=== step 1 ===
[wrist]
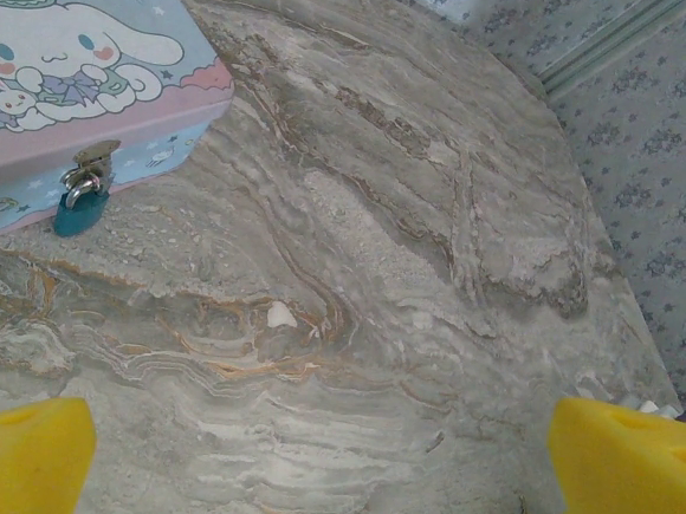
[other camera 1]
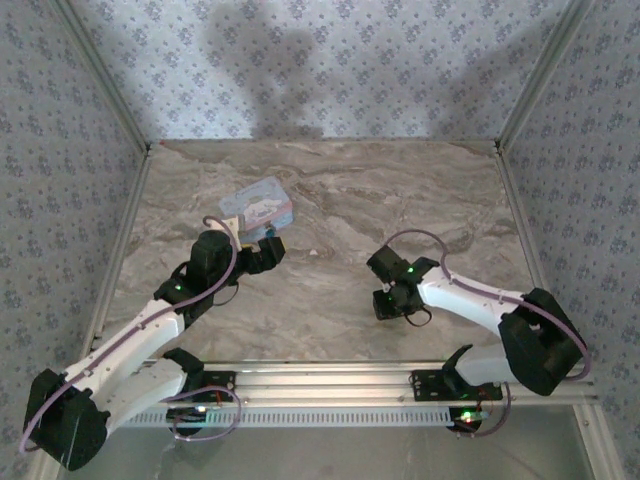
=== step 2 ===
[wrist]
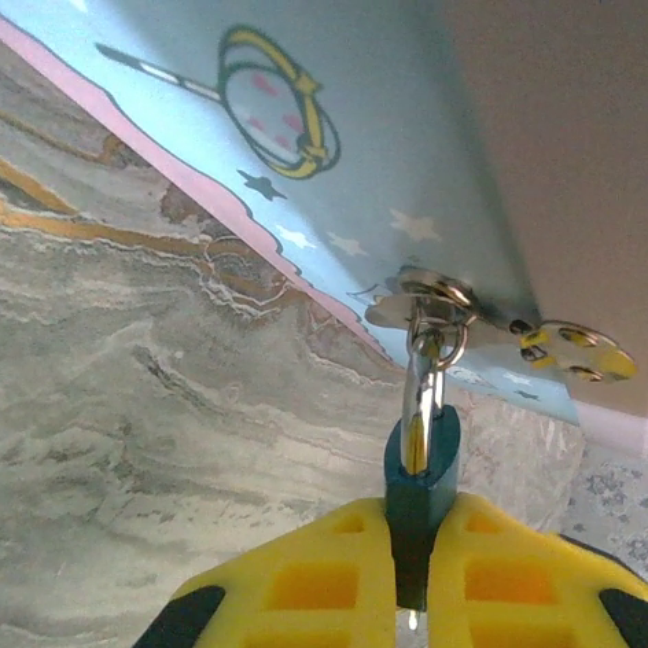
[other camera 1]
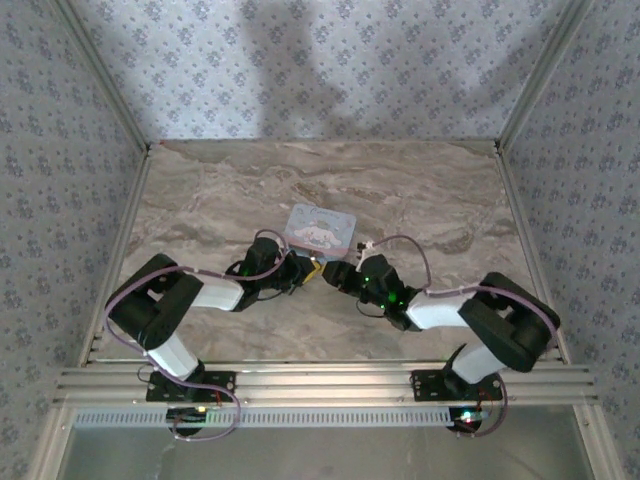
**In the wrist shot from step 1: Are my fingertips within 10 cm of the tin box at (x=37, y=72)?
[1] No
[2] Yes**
1

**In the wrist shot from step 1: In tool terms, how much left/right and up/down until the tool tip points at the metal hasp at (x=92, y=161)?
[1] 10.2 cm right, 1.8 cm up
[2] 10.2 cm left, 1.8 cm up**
2

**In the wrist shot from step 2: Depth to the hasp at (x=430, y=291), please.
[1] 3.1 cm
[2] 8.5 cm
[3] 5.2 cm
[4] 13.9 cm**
2

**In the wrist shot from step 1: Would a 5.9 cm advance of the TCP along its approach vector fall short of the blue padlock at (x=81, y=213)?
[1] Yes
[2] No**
1

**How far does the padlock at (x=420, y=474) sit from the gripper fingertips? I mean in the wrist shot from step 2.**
2.0 cm

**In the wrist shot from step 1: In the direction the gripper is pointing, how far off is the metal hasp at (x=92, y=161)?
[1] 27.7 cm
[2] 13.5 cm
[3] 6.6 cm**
2

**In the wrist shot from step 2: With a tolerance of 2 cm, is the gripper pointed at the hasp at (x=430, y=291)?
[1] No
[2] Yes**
1

